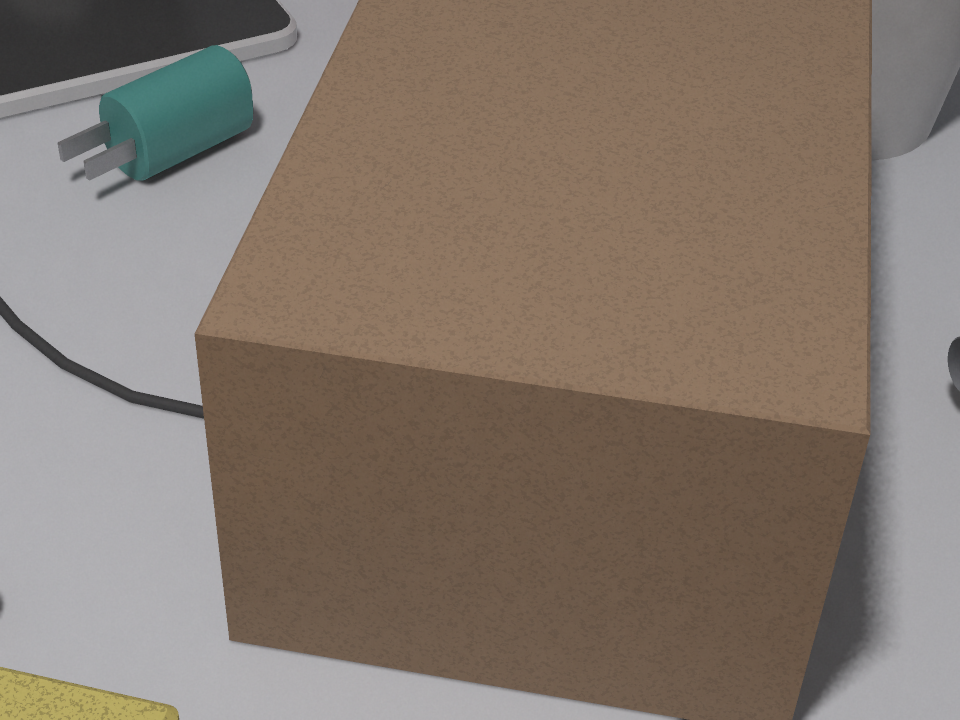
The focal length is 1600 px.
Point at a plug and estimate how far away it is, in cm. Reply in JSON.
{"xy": [167, 116], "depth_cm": 46.8}
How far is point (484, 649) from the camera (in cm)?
33.8
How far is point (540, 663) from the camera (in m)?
0.337
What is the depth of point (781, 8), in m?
0.388
